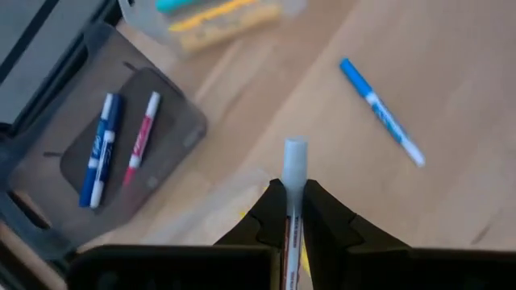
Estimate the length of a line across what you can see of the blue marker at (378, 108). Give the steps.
Physical span ~ 13.9 cm
Edge pixels: (342, 61), (423, 165)
Span in the image = sqrt((423 - 342)**2 + (165 - 61)**2) = 132 px
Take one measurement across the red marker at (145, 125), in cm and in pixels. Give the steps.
Physical span ~ 11.0 cm
Edge pixels: (127, 184), (156, 93)
Span in the image = sqrt((156 - 127)**2 + (184 - 93)**2) = 96 px
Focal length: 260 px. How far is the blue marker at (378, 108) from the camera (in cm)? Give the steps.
Depth = focal length * physical span / span in the image = 260 * 13.9 / 132 = 27.4 cm
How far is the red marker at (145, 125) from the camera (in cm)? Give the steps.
Depth = focal length * physical span / span in the image = 260 * 11.0 / 96 = 29.8 cm
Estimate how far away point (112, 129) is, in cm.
30.7
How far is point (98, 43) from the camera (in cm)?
32.5
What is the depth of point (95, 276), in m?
0.036
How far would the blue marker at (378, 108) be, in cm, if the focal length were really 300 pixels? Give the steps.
Depth = focal length * physical span / span in the image = 300 * 13.9 / 132 = 31.6 cm
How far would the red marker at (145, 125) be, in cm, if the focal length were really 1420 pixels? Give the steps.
Depth = focal length * physical span / span in the image = 1420 * 11.0 / 96 = 162.7 cm
